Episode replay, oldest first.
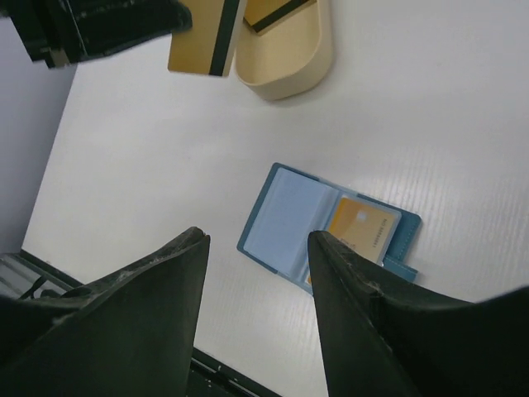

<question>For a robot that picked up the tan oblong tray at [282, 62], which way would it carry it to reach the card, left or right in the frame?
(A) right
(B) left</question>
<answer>(A)</answer>
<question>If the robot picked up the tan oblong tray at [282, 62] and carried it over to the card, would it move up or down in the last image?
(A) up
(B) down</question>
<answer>(B)</answer>
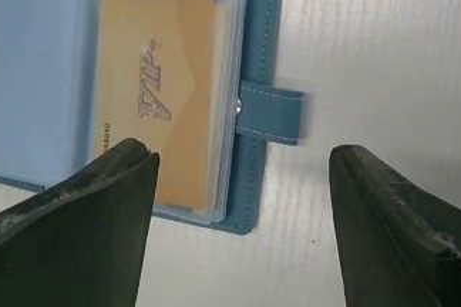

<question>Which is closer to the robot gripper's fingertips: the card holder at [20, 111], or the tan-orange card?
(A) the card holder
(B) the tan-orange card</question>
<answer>(B)</answer>
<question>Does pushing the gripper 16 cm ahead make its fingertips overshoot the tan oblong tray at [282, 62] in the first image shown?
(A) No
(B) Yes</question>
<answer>(A)</answer>
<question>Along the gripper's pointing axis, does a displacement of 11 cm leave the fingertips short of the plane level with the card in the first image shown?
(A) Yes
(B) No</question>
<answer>(B)</answer>
